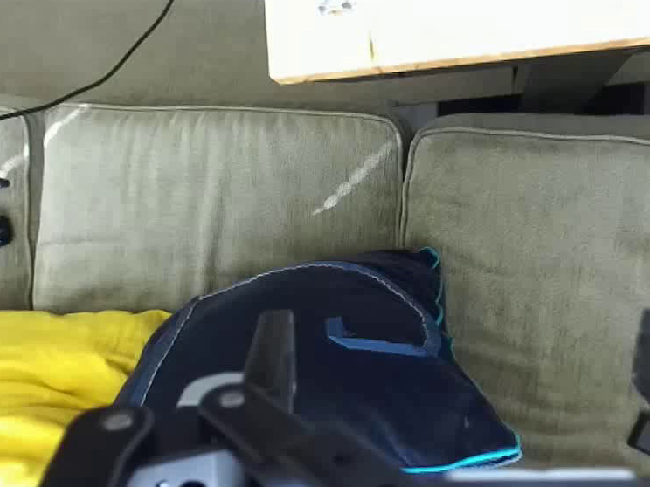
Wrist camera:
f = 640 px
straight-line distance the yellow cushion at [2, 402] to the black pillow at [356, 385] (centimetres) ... 52.5
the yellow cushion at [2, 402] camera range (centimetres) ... 82.8
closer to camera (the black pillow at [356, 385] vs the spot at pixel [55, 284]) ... black pillow at [356, 385]
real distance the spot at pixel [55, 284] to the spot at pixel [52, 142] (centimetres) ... 22.1
